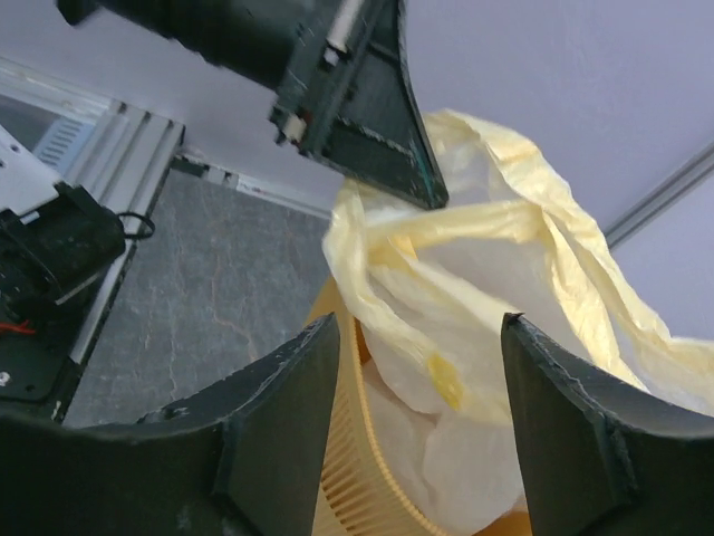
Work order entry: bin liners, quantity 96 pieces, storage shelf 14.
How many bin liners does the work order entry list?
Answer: The entry lists 96 pieces.
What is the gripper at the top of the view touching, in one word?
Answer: Bag
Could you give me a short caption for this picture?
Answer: A dark robotic gripper reaches toward a pale plastic bag above a ribbed yellow-orange basket.
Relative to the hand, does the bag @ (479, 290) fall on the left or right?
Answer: Right, judging by the image.
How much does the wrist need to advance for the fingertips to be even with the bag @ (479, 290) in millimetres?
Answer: I'd say 50 mm.
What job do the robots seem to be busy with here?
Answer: Handling a bin's plastic liner
